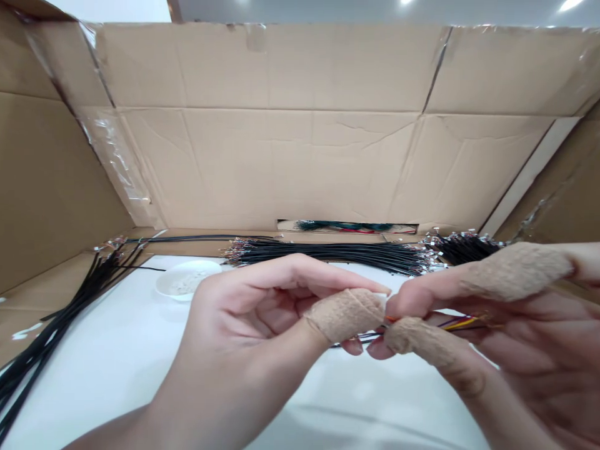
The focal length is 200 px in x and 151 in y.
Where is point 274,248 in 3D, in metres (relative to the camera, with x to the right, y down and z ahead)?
(-0.064, 0.080, 0.511)

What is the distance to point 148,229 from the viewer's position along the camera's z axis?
68.4cm

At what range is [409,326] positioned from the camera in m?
0.075

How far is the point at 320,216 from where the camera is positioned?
0.668 m

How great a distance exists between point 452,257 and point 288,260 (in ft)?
2.028

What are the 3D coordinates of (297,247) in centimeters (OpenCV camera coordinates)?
(-0.5, 7.6, 52.5)

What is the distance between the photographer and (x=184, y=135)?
50.9 cm

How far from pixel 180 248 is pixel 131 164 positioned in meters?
0.334

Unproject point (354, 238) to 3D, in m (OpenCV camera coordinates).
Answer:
(0.175, 0.058, 0.648)

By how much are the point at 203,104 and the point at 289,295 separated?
0.584 m

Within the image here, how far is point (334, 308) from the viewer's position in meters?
0.081

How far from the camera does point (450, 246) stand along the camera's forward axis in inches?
22.50

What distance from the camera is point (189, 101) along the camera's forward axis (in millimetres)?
455

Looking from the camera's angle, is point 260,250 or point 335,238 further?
point 335,238

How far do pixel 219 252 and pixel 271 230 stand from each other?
8.11 inches

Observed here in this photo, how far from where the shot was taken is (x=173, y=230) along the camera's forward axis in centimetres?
69.8

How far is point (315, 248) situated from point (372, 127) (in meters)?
0.417

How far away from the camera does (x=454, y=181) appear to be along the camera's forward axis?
56.9 cm

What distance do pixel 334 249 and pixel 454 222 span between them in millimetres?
443
